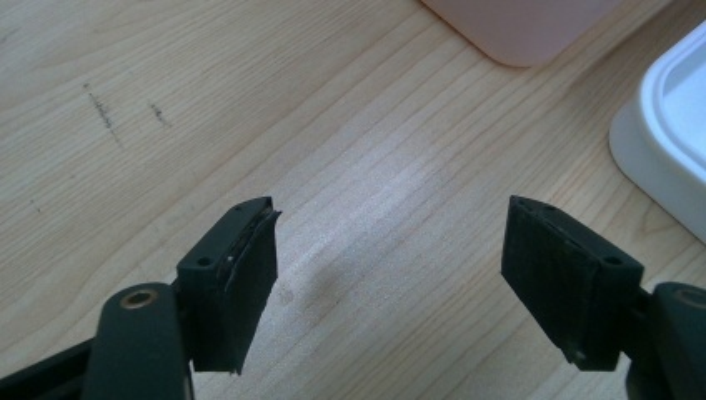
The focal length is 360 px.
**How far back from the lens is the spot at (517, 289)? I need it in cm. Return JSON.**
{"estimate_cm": 9.3}

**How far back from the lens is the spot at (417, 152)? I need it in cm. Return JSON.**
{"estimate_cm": 14.7}

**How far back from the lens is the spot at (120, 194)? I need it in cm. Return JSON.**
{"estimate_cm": 15.0}

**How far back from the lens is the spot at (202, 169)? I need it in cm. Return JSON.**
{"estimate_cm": 15.1}

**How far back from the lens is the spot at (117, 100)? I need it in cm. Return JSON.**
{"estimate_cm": 16.4}

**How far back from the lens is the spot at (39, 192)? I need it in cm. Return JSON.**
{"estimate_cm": 15.3}

